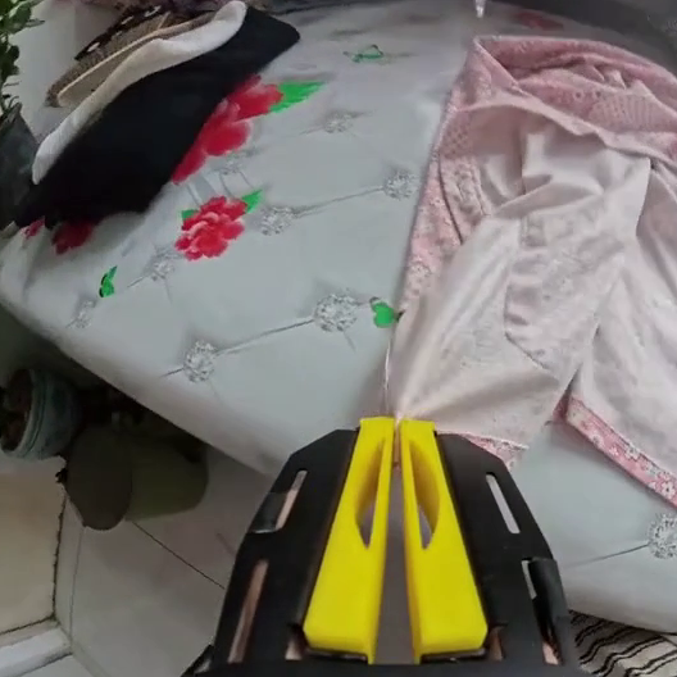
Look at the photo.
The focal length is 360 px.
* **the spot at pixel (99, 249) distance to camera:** 37.0 centimeters
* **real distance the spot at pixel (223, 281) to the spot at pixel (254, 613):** 26.9 centimeters
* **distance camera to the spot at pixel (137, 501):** 80.4 centimeters
